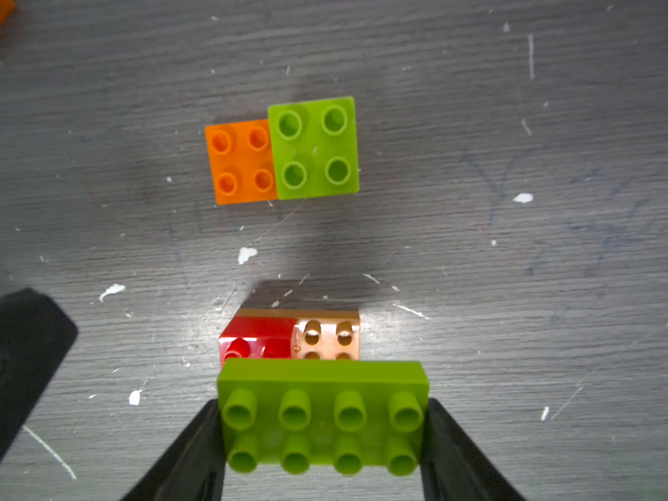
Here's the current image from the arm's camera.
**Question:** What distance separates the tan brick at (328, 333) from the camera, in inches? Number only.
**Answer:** 5.3

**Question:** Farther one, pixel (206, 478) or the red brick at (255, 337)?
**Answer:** red brick at (255, 337)

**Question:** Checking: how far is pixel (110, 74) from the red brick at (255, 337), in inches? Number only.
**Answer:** 5.0

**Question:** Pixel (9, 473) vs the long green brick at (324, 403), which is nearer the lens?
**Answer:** long green brick at (324, 403)

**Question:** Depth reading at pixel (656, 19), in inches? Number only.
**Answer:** 4.5

